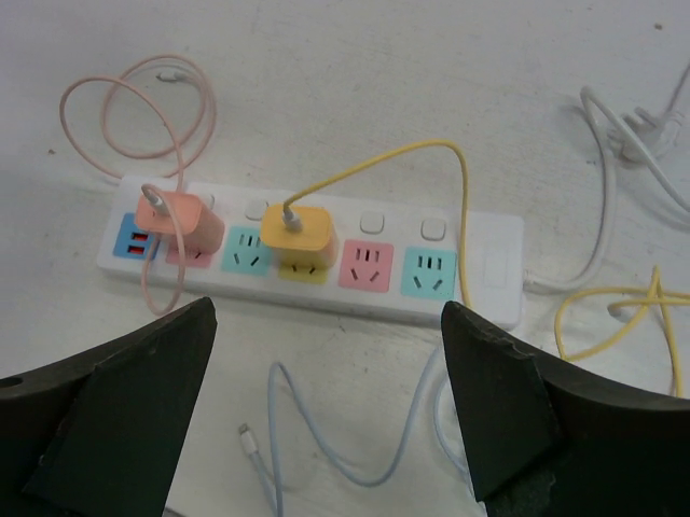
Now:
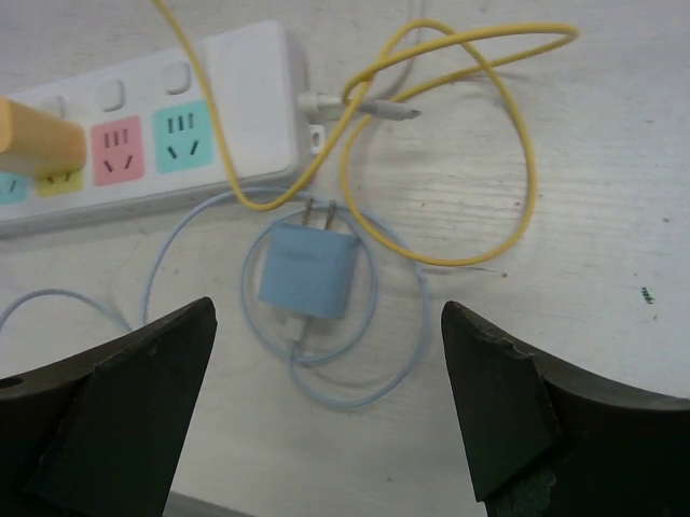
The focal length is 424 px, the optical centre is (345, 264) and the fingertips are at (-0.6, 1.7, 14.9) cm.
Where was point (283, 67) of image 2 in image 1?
[523, 251]
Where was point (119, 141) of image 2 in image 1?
[369, 258]
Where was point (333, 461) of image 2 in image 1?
out of view
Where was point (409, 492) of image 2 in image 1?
out of view
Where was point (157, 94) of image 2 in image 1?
[414, 235]
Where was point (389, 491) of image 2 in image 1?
out of view
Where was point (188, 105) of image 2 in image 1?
[439, 251]
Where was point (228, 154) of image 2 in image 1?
[465, 298]
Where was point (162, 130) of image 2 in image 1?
[411, 263]
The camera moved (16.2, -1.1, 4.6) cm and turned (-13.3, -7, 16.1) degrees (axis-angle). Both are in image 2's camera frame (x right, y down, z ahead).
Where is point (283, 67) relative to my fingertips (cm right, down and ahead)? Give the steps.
Same point in image 1: (523, 251)
Lens distortion: small
Corrected for the turn = (523, 251) rotated by (13.3, 7, -16.1) degrees = (571, 84)
Shift in x = 571 - 283 = 288 px
Pixels from centre = 571 - 345 = 226 px
Depth = (focal length * move right - pixels from centre * move ahead) / shift = (424 * 16.2 - 226 * 4.6) / 288 = (6868.8 - 1039.6) / 288 = 5829.2 / 288 = 20.2 cm
Right of the camera = (x - centre x) * depth / focal length = (283 - 345) * 20.2 / 424 = -3.0 cm
Down from the camera = (y - centre y) * depth / focal length = (67 - 264) * 20.2 / 424 = -9.4 cm
Offset = (right, down, depth) - fingertips = (-3.0, -9.4, 20.2) - (-0.6, 1.7, 14.9) = (-2.4, -11.1, 5.3) cm
Would the fingertips close on that exact spot? no
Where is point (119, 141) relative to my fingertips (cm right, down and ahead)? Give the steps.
Same point in image 1: (369, 258)
Lens distortion: small
Corrected for the turn = (369, 258) rotated by (13.3, 7, -16.1) degrees = (406, 143)
Shift in x = 406 - 119 = 287 px
Pixels from centre = 406 - 345 = 61 px
Depth = (focal length * move right - pixels from centre * move ahead) / shift = (424 * 16.2 - 61 * 4.6) / 287 = (6868.8 - 280.6) / 287 = 6588.2 / 287 = 23.0 cm
Right of the camera: about -12.4 cm
Down from the camera: about -6.8 cm
Offset = (right, down, depth) - fingertips = (-12.4, -6.8, 23.0) - (-0.6, 1.7, 14.9) = (-11.8, -8.5, 8.1) cm
Would the fingertips close on that exact spot? no
